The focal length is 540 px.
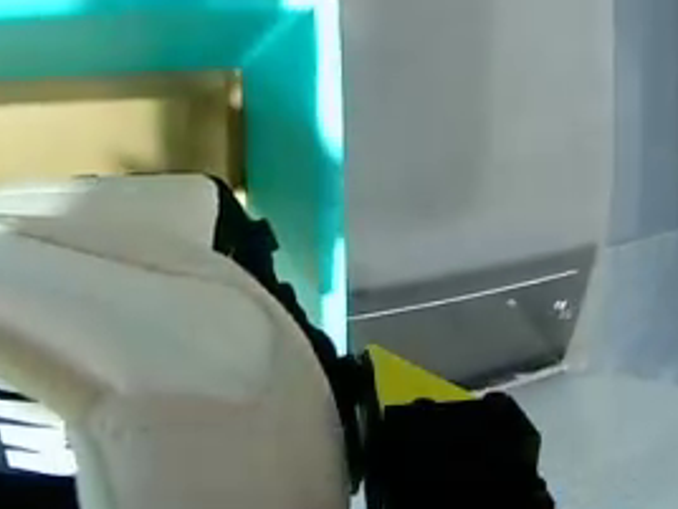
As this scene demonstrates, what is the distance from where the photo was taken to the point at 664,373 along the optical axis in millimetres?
1760

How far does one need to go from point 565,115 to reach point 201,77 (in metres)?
0.26

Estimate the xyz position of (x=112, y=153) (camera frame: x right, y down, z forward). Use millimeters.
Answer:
(-120, -50, 261)

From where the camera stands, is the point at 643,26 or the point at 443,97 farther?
the point at 643,26

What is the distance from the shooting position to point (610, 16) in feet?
1.14

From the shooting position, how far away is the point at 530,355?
0.41 meters

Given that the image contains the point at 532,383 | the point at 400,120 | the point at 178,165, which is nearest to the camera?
the point at 178,165

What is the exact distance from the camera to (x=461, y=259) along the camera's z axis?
0.36 meters

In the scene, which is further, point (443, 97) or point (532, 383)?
point (532, 383)

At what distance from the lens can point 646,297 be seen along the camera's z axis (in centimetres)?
154.8

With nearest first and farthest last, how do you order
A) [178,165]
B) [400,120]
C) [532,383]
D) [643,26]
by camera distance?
1. [178,165]
2. [400,120]
3. [532,383]
4. [643,26]

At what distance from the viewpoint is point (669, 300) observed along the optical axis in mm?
1617

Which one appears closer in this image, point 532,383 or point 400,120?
point 400,120

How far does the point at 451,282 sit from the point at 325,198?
0.700ft

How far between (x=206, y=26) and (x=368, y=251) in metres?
0.20

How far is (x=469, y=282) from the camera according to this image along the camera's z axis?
36.5 centimetres

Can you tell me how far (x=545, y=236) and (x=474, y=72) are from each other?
137 millimetres

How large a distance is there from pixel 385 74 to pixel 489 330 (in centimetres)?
20.1

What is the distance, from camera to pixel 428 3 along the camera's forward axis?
297mm

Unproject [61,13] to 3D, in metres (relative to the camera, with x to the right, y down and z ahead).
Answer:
(-0.078, -0.063, 0.124)

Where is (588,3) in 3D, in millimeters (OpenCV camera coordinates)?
(189, -180, 337)

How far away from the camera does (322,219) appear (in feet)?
0.55

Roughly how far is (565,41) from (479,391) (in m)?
0.27
